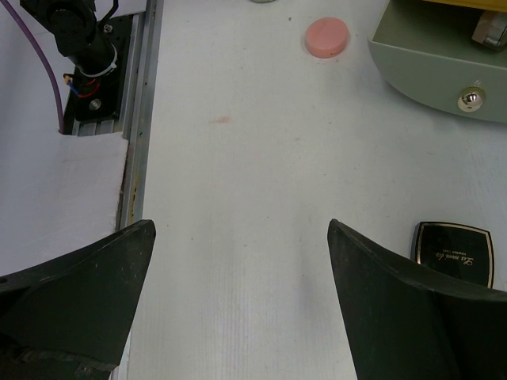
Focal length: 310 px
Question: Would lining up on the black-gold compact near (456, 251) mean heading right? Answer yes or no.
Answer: Yes

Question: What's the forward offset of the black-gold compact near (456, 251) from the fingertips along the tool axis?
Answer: Approximately 62 mm.

